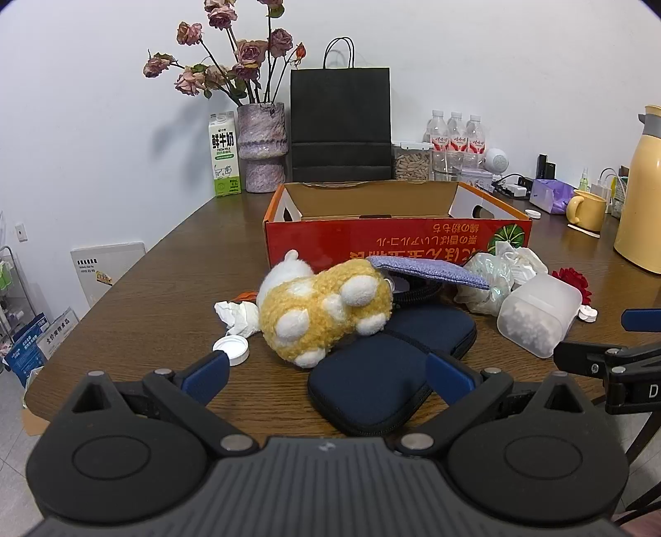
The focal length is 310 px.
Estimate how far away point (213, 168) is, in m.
0.76
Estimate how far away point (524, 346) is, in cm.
23.1
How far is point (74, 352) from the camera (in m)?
0.24
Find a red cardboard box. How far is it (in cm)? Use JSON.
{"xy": [334, 224], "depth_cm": 31.7}
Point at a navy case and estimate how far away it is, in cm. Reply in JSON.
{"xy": [368, 386], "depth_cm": 18.1}
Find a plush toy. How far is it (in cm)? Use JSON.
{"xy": [306, 312], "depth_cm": 21.0}
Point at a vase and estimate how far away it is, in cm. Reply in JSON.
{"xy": [262, 146], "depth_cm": 72.5}
